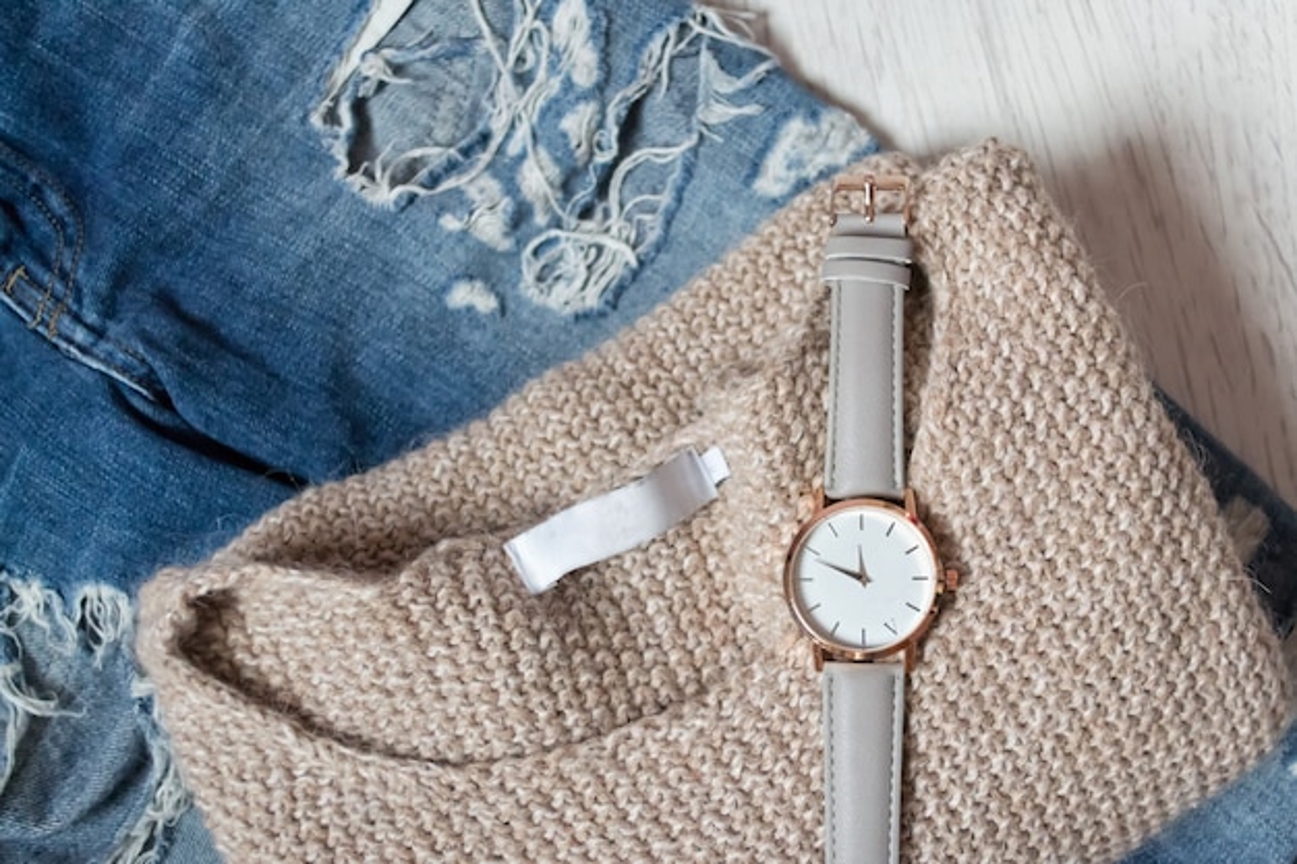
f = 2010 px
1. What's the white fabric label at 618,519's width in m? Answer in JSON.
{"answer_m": 0.015}
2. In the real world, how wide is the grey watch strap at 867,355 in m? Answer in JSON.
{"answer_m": 0.018}
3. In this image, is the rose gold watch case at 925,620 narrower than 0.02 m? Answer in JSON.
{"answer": false}
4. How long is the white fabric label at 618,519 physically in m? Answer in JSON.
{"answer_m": 0.059}
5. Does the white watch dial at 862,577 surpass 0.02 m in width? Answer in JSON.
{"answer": true}
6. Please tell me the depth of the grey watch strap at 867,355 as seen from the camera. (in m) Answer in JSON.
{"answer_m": 0.492}
